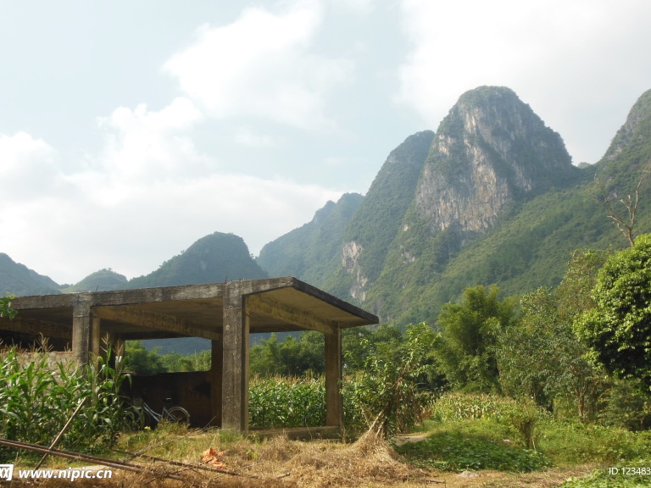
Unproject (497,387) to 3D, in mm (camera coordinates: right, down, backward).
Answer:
(7477, 6235, -25492)

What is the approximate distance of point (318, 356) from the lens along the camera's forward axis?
33.8 meters

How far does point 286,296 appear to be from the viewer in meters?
10.0

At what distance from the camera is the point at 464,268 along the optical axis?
7206 cm

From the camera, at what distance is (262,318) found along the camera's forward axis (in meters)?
12.0

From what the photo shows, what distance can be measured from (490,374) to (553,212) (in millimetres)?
50450

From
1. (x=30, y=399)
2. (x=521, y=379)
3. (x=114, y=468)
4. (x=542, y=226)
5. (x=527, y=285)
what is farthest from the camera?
(x=542, y=226)

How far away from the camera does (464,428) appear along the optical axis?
531 inches

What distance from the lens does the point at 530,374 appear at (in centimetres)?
1760

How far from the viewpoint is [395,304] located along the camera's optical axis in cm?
7724

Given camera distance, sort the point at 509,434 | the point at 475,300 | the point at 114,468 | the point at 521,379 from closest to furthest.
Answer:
the point at 114,468 < the point at 509,434 < the point at 521,379 < the point at 475,300

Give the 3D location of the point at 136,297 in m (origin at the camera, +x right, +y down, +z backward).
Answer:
(-2.94, 0.84, -9.59)

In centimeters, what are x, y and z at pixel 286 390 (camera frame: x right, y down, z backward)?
(-80, 305, -1258)

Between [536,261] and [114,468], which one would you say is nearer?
[114,468]

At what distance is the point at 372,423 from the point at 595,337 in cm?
368

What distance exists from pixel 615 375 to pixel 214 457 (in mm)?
6216

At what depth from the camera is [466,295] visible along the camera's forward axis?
97.0ft

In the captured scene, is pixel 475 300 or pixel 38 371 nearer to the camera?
pixel 38 371

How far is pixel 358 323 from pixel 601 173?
67227mm

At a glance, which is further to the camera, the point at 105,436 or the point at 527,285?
the point at 527,285

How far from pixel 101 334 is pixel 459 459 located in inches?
290

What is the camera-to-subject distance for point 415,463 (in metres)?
8.05

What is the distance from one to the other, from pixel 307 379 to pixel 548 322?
7.57m
